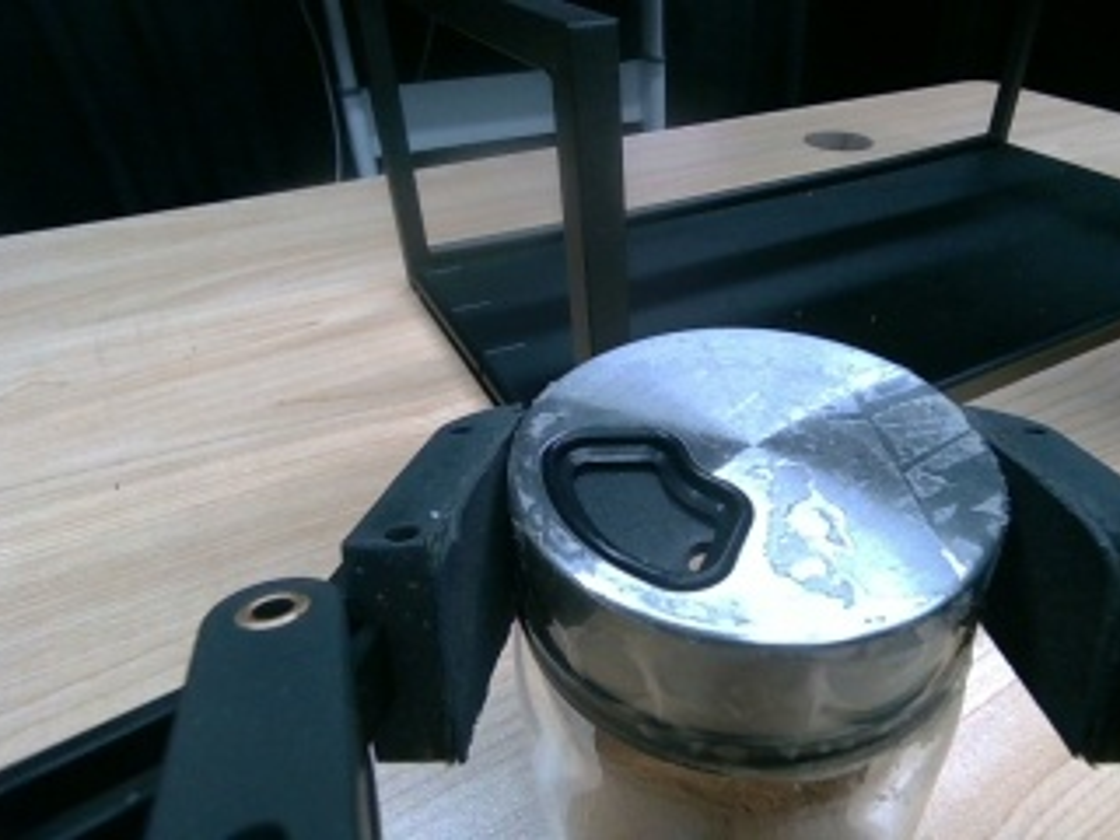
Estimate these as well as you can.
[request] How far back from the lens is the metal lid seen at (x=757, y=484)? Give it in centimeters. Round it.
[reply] About 7 centimeters.
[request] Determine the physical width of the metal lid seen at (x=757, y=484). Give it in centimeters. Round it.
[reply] About 4 centimeters.
